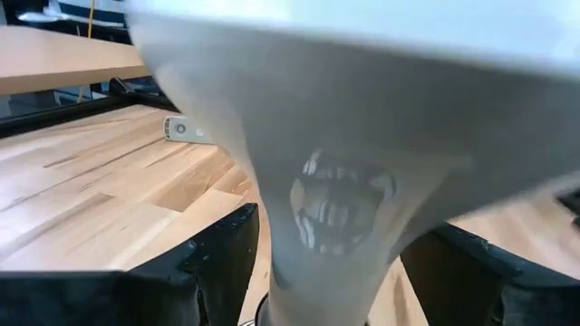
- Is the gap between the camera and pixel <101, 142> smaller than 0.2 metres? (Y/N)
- N
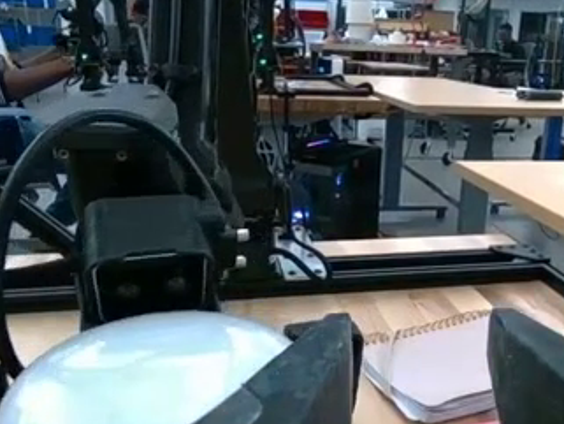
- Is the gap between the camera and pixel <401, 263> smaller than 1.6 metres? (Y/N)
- Y
